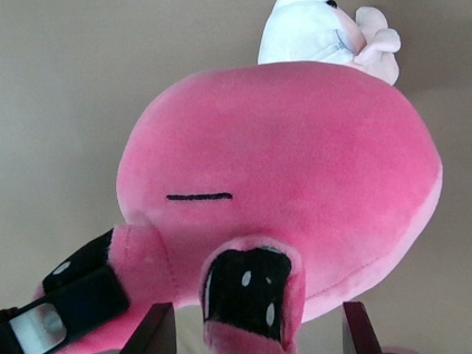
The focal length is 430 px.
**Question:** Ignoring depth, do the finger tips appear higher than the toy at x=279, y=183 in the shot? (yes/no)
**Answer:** no

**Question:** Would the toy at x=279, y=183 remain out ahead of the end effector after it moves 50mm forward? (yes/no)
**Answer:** no

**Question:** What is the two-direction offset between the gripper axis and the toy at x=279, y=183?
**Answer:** right by 8mm, up by 48mm

